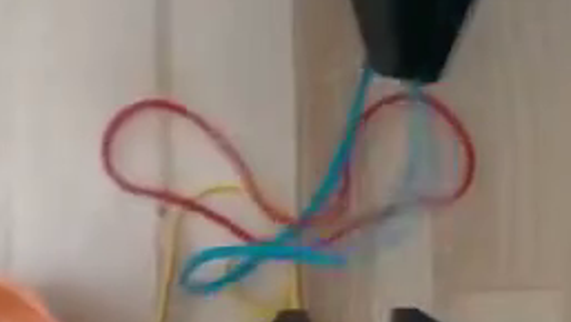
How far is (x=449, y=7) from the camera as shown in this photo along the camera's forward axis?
0.423ft

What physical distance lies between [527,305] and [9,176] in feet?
0.60

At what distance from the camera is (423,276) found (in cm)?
24.7

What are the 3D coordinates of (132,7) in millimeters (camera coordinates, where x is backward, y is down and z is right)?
(-251, -52, -52)

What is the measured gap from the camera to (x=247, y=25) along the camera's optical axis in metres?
0.26

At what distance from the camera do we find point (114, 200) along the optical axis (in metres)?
0.24

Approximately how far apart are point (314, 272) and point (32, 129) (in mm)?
105

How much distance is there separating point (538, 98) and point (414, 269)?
78 mm

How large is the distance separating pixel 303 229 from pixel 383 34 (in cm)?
12.1

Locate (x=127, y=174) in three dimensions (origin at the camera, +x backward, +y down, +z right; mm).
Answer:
(-241, 5, -53)

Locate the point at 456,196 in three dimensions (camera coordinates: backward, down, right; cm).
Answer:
(-25.4, 1.3, 6.0)

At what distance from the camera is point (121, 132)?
0.24m

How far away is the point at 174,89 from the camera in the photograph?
0.812ft

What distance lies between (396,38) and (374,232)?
12.6 cm

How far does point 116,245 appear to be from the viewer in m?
0.24

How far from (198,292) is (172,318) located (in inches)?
0.49

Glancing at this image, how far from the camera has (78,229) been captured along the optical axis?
235mm

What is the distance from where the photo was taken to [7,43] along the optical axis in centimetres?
24.3
